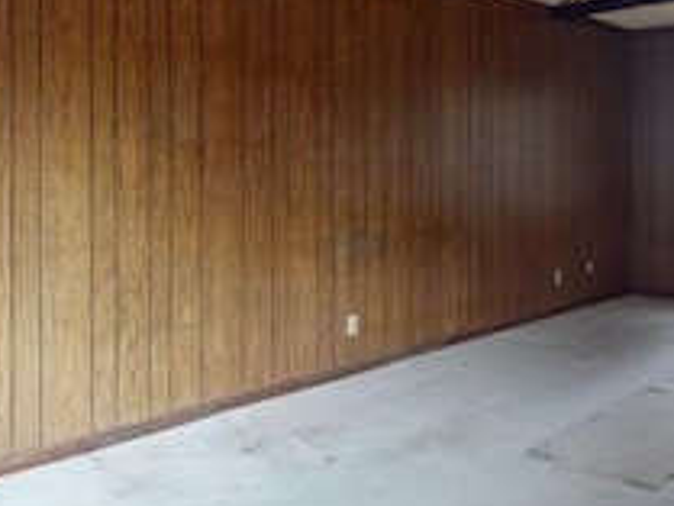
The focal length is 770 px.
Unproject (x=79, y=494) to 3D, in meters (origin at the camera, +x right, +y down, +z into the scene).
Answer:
(-0.91, 0.89, 3.11)

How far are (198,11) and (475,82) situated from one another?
2218 millimetres

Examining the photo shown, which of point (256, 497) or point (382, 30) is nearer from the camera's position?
point (256, 497)

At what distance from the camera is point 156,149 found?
372cm

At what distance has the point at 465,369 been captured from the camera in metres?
4.59

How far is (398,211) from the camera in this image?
485cm

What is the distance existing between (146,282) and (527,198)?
10.4 ft

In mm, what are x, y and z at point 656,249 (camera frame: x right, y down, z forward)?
(2985, -31, 6695)

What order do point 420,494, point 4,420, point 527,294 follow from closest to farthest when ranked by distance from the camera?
point 420,494 < point 4,420 < point 527,294

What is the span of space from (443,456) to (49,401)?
1.65 metres

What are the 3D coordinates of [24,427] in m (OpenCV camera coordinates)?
(-1.21, 0.70, 3.42)

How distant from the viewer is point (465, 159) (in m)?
5.28

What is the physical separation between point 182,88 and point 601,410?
8.34ft

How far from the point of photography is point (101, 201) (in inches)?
141

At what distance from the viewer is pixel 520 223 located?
5.75 meters

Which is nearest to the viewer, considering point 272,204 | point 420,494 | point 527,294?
point 420,494

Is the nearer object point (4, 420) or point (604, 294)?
point (4, 420)

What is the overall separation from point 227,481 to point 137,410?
0.79 m

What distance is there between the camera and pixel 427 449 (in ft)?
10.8

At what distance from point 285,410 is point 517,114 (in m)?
2.99

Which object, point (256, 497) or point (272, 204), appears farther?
point (272, 204)

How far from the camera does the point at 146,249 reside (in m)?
3.74

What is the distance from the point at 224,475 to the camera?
319cm
